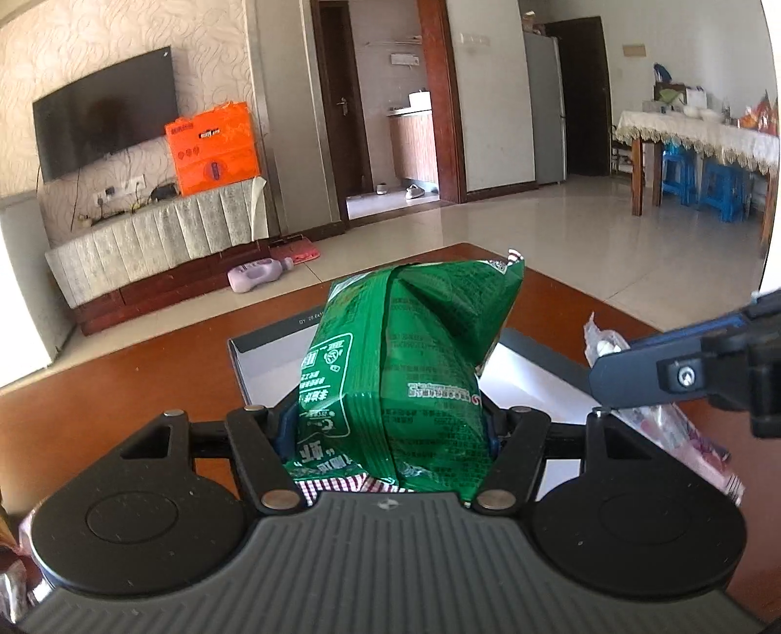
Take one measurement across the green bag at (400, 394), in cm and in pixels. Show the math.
True size ≈ 7.4 cm
Edge pixels: (386, 482), (421, 264)
Apparent size = sqrt((421 - 386)^2 + (482 - 264)^2) = 221 px
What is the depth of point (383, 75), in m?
3.219
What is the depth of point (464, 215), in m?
2.394
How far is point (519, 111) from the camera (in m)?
2.644
